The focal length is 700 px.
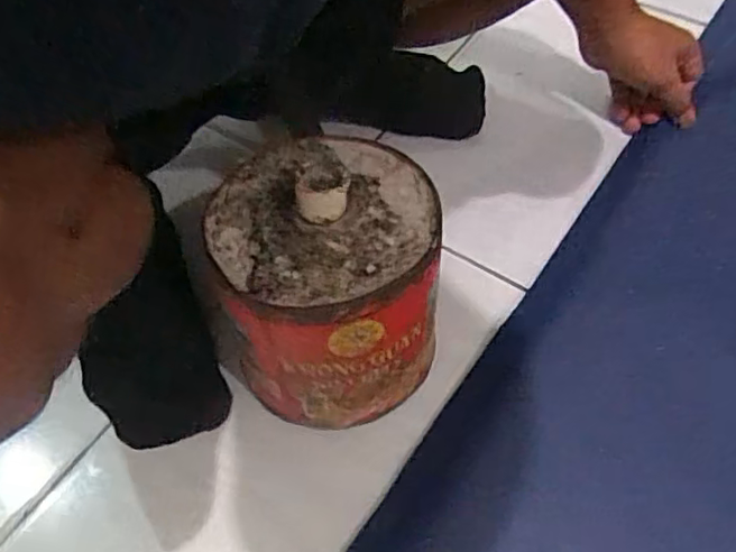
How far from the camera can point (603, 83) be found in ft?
2.238

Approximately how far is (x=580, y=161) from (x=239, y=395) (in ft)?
1.218

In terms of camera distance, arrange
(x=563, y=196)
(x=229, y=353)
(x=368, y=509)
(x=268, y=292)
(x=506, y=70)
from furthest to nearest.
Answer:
(x=506, y=70) > (x=563, y=196) > (x=229, y=353) > (x=368, y=509) > (x=268, y=292)

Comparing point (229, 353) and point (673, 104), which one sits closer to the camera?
point (229, 353)

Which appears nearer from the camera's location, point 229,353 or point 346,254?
point 346,254

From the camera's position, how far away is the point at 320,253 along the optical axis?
16.45 inches

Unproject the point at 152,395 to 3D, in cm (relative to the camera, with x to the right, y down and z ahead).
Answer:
(-16.4, 9.1, 52.3)

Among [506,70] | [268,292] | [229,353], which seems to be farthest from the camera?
[506,70]

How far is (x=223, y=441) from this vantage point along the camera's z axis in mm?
511

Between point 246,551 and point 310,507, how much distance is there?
0.051 m

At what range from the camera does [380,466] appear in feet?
1.634

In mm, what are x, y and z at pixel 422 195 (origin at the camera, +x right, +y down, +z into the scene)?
(35, -51, 449)

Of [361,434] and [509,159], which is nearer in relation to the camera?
[361,434]

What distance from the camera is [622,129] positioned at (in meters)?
0.664

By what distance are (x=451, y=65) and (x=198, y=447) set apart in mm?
450

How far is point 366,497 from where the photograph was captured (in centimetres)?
48.7

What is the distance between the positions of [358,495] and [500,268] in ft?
0.739

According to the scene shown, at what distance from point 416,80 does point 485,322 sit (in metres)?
0.271

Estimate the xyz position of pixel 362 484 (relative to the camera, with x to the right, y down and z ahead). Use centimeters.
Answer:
(-0.4, 14.6, 49.2)

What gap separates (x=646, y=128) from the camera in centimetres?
66.1

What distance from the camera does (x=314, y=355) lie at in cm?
42.8

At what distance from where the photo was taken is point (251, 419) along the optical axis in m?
0.518

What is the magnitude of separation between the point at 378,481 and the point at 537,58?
1.475 feet
